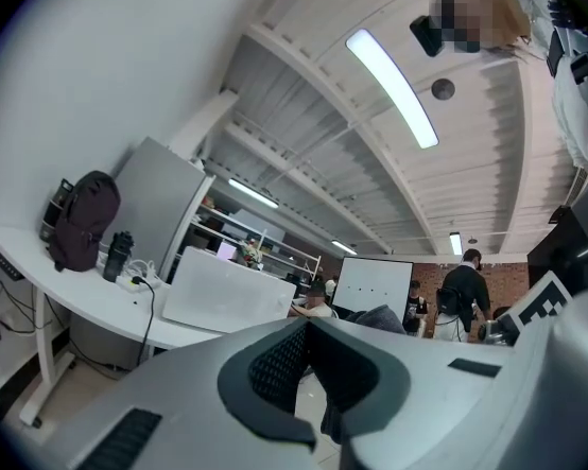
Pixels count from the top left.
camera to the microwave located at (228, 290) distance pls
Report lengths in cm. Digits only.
53.1
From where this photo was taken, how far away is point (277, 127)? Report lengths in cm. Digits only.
210.0
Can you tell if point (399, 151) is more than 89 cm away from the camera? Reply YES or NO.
YES.
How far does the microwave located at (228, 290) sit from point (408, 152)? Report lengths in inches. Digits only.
95.2
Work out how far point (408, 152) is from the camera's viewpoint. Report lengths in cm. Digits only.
165.4
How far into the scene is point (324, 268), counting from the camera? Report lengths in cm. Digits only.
523.0
